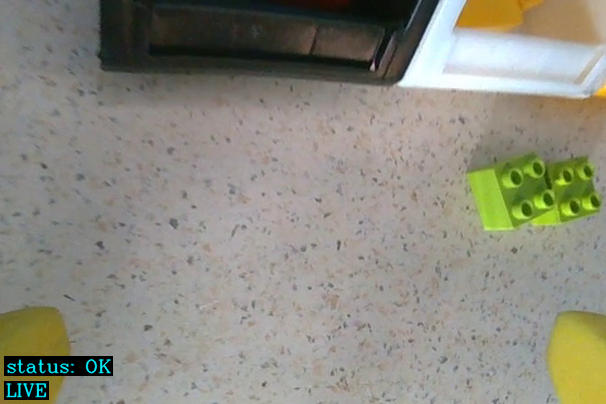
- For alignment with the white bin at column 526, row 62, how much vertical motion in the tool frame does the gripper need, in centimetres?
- Roughly 0.8 cm up.
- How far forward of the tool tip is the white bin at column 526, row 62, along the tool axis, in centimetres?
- About 15.6 cm along the axis.
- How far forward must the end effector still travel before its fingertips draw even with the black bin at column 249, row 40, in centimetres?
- Estimated 10.6 cm.
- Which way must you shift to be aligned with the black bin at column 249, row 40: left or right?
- Left, as far as I can tell.
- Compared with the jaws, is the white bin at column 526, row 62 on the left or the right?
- Right.
